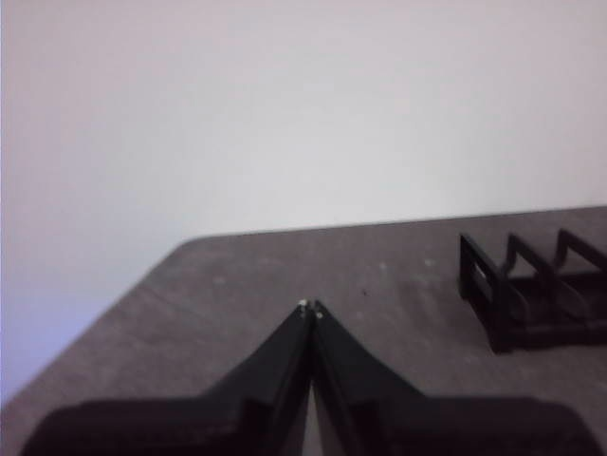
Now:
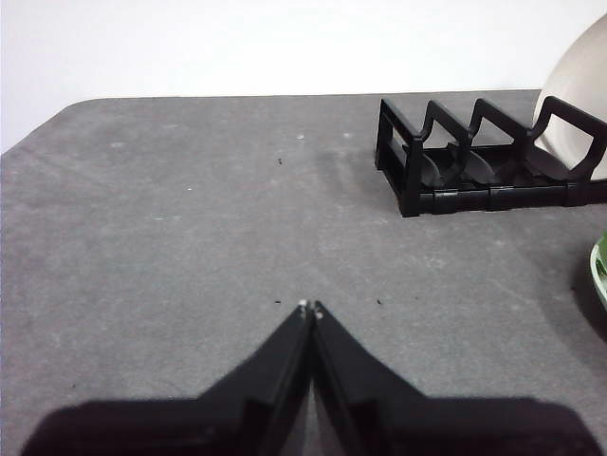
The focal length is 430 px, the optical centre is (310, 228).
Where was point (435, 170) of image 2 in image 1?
[524, 304]
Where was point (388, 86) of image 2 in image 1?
[466, 210]
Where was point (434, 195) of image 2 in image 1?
[526, 330]
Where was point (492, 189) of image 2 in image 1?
[588, 323]
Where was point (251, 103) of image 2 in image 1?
[335, 233]
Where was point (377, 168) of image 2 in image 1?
[462, 297]
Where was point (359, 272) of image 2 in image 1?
hidden
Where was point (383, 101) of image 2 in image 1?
[462, 234]
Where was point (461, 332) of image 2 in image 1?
out of view
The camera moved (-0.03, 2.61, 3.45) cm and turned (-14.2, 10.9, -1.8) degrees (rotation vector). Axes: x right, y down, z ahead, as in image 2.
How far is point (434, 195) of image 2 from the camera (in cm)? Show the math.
Match in image 1: (526, 330)
Lens distortion: small
Without the rotation = (526, 330) rotated by (14.2, -10.9, 1.8) degrees = (426, 223)
Disparity in y = 223 - 195 = 28 px
Pixels from centre = 223 - 228 = -5 px
Depth = (focal length * move down - pixels from centre * move ahead) / disparity = (430 * 2.61 - (-5) * 3.45) / 28 = (1122.3 - (-17.25)) / 28 = 1139.55 / 28 = 40.7 cm
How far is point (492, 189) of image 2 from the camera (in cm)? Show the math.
Match in image 1: (588, 323)
Lens distortion: small
Without the rotation = (588, 323) rotated by (14.2, -10.9, 1.8) degrees = (477, 217)
Disparity in y = 217 - 189 = 28 px
Pixels from centre = 217 - 228 = -11 px
Depth = (focal length * move down - pixels from centre * move ahead) / disparity = (430 * 2.61 - (-11) * 3.45) / 28 = (1122.3 - (-37.95)) / 28 = 1160.25 / 28 = 41.4 cm
